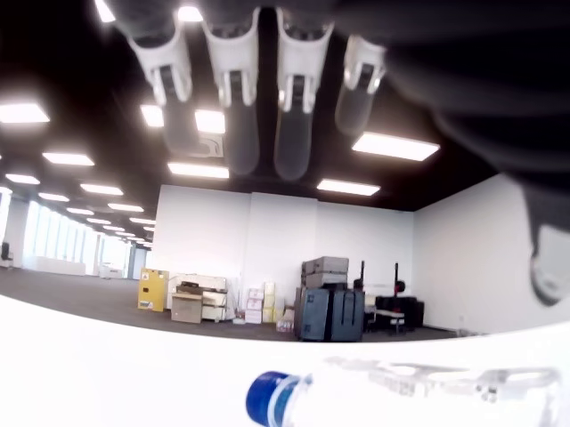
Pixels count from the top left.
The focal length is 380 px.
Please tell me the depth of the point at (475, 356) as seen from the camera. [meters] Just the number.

0.541

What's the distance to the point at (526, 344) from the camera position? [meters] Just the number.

0.570

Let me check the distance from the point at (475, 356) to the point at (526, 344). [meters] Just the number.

0.156

